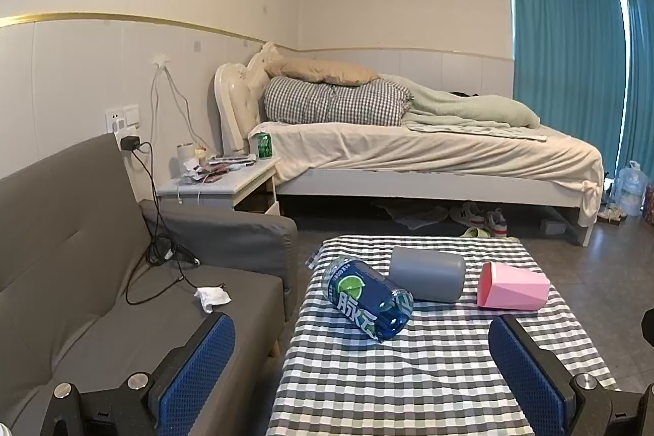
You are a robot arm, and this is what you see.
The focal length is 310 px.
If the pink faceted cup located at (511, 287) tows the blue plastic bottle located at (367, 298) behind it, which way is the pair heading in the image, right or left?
right
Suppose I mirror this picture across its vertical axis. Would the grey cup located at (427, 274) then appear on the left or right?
left
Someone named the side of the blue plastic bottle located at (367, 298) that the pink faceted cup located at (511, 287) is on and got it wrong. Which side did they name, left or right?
left
